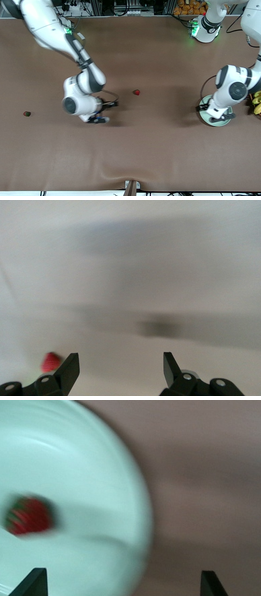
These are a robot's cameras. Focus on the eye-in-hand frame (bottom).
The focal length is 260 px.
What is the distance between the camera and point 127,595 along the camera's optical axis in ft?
0.75

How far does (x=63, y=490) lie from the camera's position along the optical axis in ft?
0.67

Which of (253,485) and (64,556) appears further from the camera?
(64,556)

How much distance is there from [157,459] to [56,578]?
0.423 feet

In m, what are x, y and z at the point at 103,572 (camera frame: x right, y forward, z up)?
(-0.021, 0.213, -0.060)

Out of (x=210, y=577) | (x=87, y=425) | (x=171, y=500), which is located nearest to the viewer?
(x=210, y=577)

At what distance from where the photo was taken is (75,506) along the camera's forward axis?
0.676 ft

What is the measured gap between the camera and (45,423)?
0.622 feet

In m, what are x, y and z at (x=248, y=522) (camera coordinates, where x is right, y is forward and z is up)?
(0.093, 0.201, -0.019)

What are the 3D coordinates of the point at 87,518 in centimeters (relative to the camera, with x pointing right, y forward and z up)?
(-3.3, 20.7, -1.6)

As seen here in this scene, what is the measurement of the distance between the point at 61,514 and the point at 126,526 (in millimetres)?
53

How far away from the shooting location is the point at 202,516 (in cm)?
20.4

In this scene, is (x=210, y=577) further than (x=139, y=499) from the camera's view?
No

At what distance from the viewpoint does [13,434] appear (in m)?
0.20

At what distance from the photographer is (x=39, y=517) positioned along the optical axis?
0.657 ft

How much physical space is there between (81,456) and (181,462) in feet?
0.25

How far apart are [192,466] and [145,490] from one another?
0.132ft

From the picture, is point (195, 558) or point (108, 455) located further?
point (195, 558)

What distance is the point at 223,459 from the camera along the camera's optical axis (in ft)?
0.63

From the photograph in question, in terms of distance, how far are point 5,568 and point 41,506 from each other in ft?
0.23

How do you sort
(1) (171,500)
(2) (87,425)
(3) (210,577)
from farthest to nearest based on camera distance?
(1) (171,500) → (2) (87,425) → (3) (210,577)

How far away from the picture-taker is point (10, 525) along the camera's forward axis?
19.6 centimetres

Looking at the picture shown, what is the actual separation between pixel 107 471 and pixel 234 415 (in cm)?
10.1
